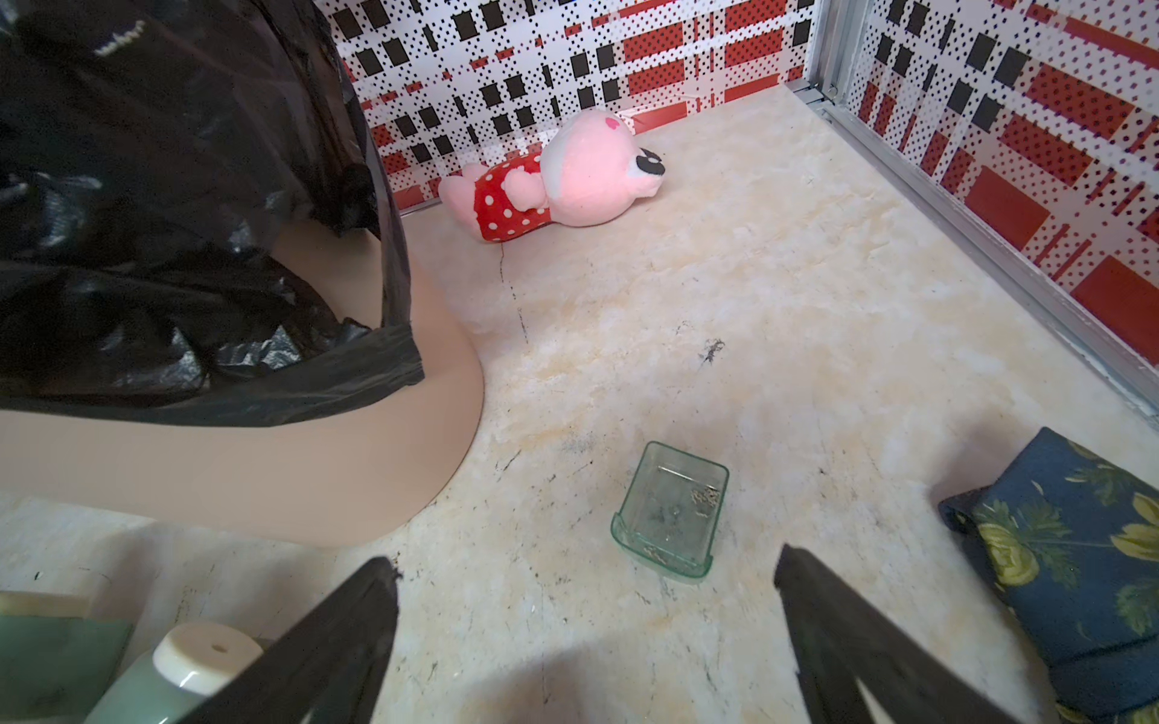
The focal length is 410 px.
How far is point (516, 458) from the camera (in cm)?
30.5
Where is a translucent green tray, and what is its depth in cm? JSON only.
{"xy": [666, 519], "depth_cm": 25.7}
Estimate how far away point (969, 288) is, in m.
0.30
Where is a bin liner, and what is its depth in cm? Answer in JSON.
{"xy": [183, 124], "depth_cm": 11.0}
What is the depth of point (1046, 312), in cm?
29.9
